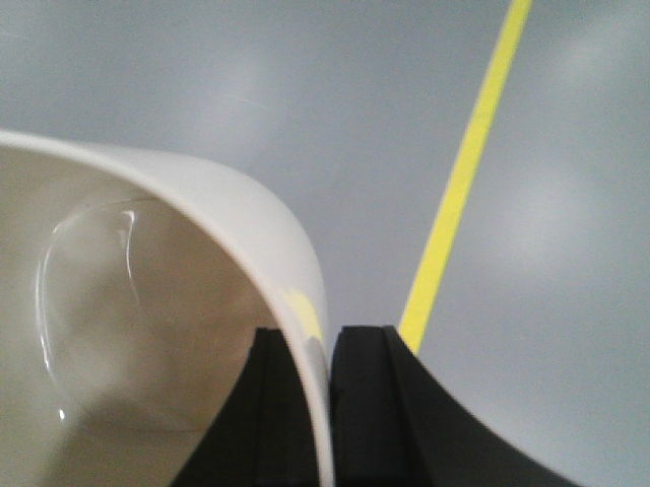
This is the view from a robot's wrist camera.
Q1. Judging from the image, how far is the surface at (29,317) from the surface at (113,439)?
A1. 5.0 cm

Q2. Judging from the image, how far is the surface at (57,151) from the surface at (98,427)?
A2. 12.2 cm

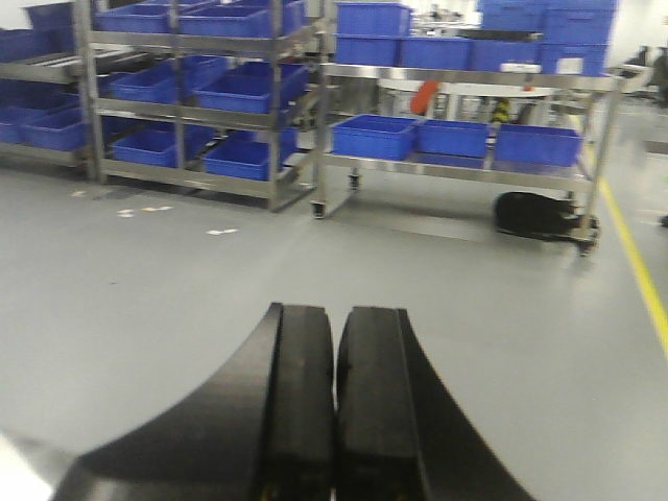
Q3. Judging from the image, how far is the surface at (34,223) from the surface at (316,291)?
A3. 161.8 cm

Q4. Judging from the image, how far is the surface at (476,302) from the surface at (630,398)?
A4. 65.3 cm

